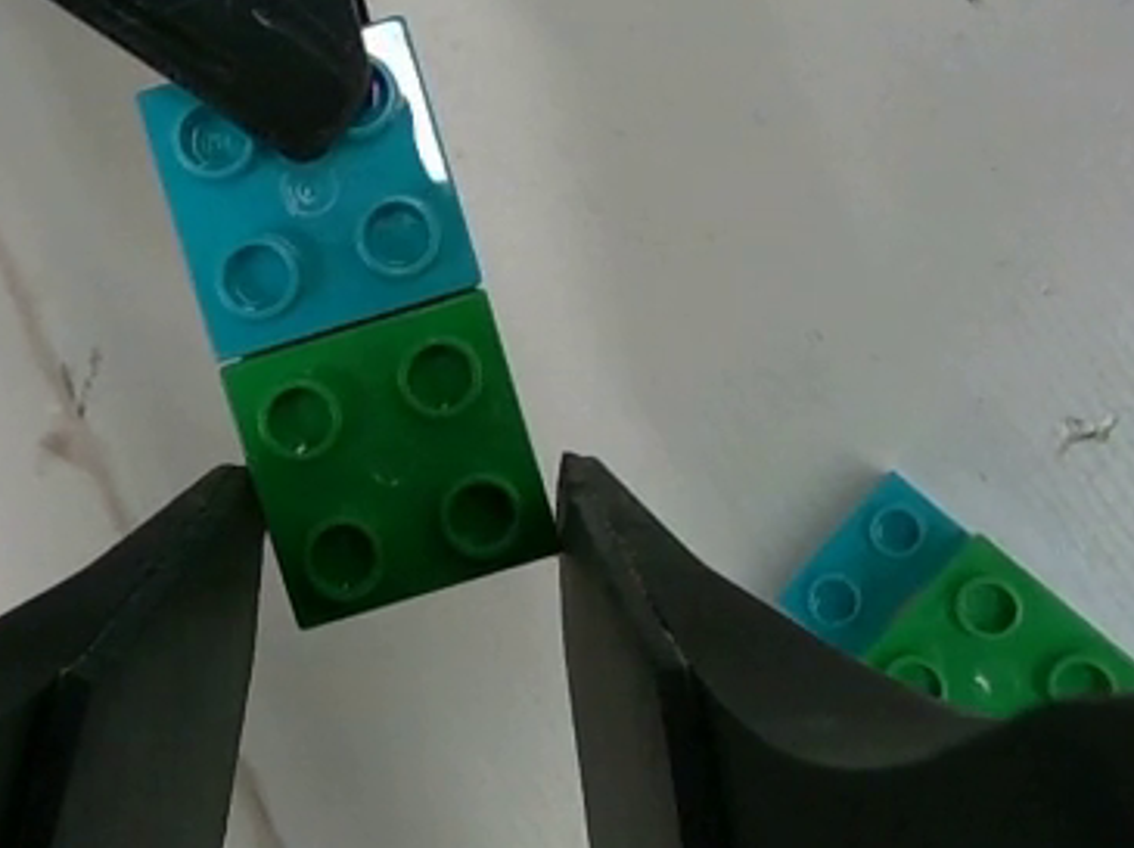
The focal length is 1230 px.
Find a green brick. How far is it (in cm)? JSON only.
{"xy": [386, 430], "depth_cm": 13.5}
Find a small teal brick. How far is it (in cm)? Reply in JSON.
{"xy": [302, 250], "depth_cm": 13.4}
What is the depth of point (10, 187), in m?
0.312
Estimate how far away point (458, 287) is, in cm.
13.5
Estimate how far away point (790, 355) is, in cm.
24.2
